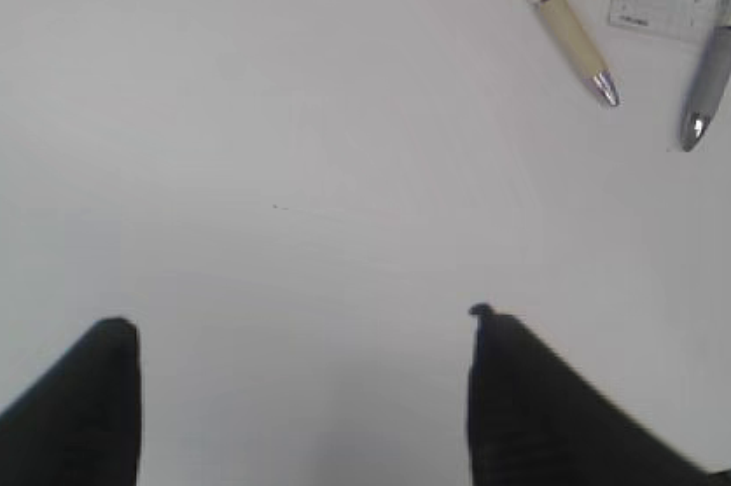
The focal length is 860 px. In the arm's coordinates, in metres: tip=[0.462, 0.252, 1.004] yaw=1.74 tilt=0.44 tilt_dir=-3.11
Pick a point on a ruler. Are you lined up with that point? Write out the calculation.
Ruler: pixel (656, 0)
Where the gripper would land: (261, 268)
Offset right in the image ≈ 0.169 m
Offset up in the image ≈ 0.115 m
Image right, in the arm's axes = (cos(yaw), sin(yaw)) = (cos(1.74), sin(1.74)) = (-0.168, 0.986)
Image up, in the arm's axes = (-sin(yaw), cos(yaw)) = (-0.986, -0.168)
Move = offset right × image right + offset up × image up = 0.169 × (-0.168, 0.986) + 0.115 × (-0.986, -0.168) = (-0.142, 0.147) m
Goal = tip + move = (0.462, 0.252) + (-0.142, 0.147) = (0.320, 0.399) m
Distance to move = √((-0.142)² + 0.147²) = 0.204 m
Lined up (within 0.02 m)? 0.204 ≥ 0.02, so no
